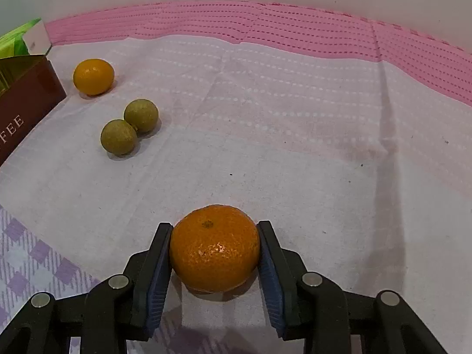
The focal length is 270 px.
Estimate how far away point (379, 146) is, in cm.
14.6
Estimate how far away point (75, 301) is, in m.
0.07
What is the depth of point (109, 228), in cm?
13.7
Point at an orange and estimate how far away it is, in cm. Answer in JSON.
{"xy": [214, 244], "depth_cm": 9.2}
